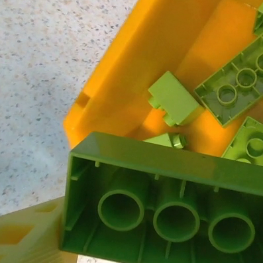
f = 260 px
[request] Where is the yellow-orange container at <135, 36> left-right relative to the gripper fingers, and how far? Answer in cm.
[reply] 1.9 cm left
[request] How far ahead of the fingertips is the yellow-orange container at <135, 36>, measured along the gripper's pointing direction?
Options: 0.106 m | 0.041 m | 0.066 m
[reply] 0.066 m
